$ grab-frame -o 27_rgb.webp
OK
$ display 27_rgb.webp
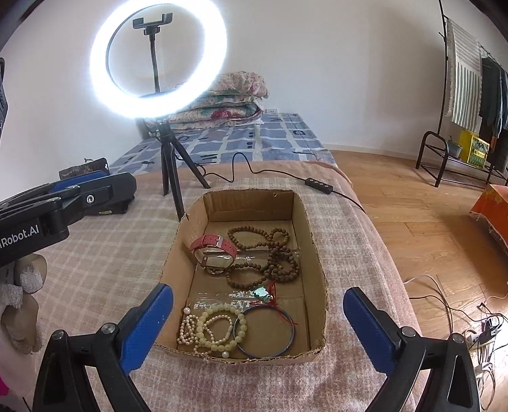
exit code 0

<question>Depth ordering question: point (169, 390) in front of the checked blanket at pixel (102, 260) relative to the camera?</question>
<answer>yep</answer>
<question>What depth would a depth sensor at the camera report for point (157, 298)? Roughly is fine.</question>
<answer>about 9 centimetres</answer>
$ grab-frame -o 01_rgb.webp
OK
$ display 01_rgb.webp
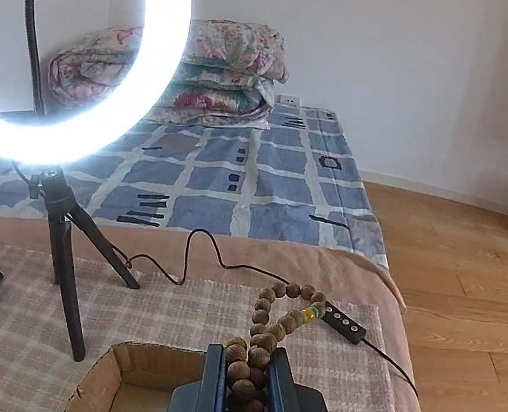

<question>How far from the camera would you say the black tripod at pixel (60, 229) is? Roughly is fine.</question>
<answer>about 33 centimetres</answer>
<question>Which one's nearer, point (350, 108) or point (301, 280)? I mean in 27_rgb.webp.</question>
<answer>point (301, 280)</answer>
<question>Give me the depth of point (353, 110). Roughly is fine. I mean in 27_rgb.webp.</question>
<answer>about 144 centimetres</answer>
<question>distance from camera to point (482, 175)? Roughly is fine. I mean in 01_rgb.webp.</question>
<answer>about 155 centimetres</answer>
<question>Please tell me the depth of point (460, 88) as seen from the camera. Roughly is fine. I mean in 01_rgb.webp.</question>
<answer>about 138 centimetres</answer>
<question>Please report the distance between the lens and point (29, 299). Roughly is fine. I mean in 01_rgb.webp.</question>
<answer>about 40 centimetres</answer>
